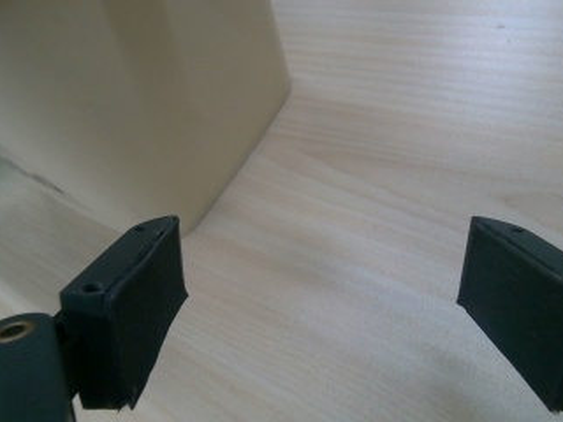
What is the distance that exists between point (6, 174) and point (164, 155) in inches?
7.39

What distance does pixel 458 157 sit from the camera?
0.589 ft

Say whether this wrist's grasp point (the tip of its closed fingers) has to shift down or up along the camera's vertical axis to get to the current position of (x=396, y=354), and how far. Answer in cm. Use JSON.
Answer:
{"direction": "down", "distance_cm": 4.7}

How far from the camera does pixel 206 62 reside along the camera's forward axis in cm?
16.8

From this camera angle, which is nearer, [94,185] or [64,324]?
[64,324]

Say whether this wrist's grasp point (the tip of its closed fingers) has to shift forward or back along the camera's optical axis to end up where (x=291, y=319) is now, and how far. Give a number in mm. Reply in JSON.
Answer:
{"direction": "forward", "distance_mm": 49}

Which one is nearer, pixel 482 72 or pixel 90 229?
pixel 482 72

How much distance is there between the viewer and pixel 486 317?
0.273 ft

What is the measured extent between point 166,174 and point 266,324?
7.9cm

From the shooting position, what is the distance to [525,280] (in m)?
0.070

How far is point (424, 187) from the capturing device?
6.92 inches

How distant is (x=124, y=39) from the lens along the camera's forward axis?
13.1cm

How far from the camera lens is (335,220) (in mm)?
180

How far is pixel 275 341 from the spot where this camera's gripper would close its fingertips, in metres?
0.067

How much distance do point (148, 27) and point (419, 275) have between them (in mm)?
140

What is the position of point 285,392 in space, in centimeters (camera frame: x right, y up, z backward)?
(0.2, -7.0, -14.6)

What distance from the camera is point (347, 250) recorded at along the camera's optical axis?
0.558 ft

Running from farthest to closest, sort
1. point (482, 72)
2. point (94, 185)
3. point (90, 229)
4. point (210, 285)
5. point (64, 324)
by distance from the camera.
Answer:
point (90, 229) > point (482, 72) > point (210, 285) > point (94, 185) > point (64, 324)

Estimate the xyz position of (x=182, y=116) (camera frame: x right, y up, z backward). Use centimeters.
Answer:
(-4.3, 4.1, -16.6)

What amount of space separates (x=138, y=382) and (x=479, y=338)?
4.69 inches

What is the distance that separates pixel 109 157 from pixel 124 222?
48 millimetres

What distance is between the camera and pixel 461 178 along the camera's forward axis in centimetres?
17.3

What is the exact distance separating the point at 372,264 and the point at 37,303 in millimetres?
176

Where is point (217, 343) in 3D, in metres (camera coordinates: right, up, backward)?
(-0.027, -0.057, -0.164)

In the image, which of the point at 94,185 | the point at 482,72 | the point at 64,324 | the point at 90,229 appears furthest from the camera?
the point at 90,229

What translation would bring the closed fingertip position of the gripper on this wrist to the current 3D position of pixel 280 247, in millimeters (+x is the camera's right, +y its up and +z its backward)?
(-11, -10, -69)

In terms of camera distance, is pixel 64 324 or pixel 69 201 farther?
pixel 69 201
